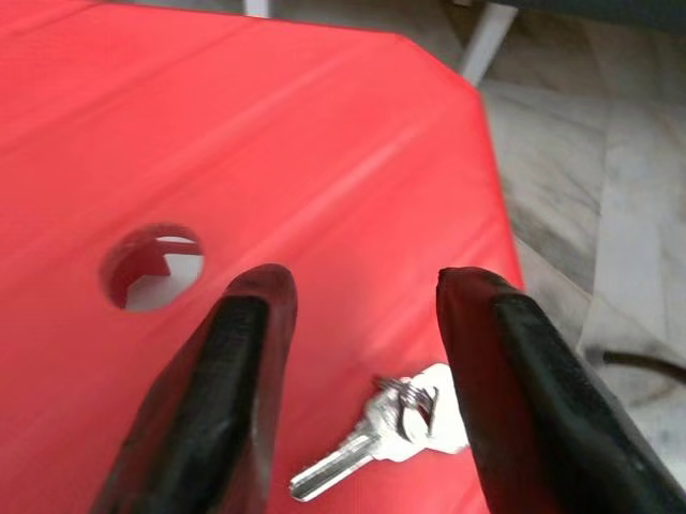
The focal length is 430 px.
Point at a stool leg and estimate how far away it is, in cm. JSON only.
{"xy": [470, 70], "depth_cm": 79.2}
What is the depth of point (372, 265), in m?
0.147
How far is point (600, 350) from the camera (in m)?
0.639
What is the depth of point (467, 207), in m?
0.168
